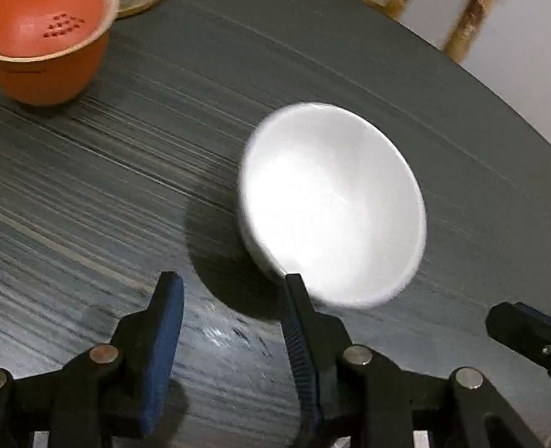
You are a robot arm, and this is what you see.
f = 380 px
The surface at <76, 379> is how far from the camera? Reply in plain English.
Close to 67mm.
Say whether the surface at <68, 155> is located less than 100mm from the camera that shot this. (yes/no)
no
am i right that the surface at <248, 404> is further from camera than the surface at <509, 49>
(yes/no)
no
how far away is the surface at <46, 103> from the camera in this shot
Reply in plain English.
About 180mm.
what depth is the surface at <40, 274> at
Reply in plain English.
175mm from the camera.
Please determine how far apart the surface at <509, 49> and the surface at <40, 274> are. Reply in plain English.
Just about 730mm.
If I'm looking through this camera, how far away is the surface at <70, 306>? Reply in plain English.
It's about 178mm away.
